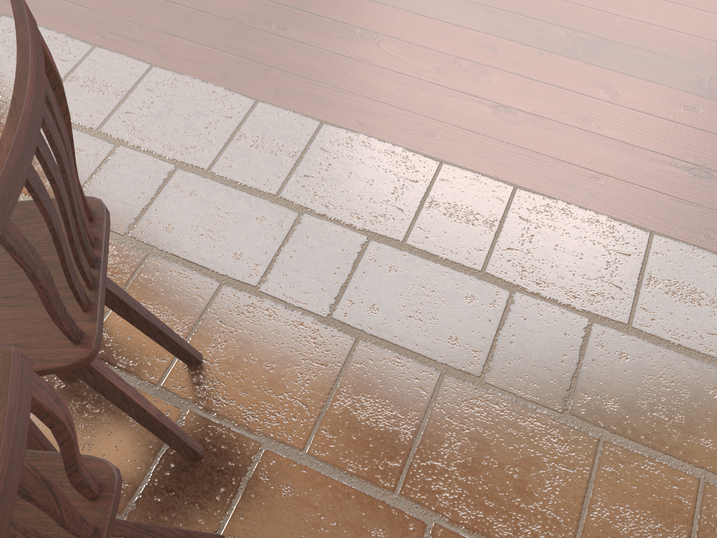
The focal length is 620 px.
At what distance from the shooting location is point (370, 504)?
5.95ft

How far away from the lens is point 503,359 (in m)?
2.04

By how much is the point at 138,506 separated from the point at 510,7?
102 inches

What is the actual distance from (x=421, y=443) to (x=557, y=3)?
7.13ft

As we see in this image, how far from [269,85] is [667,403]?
194 cm

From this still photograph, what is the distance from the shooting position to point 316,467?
1.86 metres

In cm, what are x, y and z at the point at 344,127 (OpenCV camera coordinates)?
(-6, -57, 253)

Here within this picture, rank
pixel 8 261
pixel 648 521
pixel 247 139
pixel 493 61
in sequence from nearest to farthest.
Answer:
pixel 8 261 → pixel 648 521 → pixel 247 139 → pixel 493 61

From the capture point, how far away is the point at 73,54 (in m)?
2.74

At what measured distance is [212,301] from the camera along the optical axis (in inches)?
84.2

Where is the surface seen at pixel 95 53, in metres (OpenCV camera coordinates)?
(-1.16, -0.95, 2.74)

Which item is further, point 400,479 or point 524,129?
point 524,129

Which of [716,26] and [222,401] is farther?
[716,26]

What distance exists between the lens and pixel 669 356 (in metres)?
2.04

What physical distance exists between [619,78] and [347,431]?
1908 millimetres

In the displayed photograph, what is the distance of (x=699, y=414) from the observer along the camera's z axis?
6.39 feet

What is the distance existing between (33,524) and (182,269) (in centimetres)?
128

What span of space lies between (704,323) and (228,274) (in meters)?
1.64

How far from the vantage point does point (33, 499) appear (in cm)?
67

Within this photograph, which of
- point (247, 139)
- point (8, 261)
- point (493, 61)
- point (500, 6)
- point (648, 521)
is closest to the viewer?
point (8, 261)

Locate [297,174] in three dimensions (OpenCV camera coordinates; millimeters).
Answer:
(-238, -365, 2410)

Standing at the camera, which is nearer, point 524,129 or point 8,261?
point 8,261

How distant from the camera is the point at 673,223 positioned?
230 cm
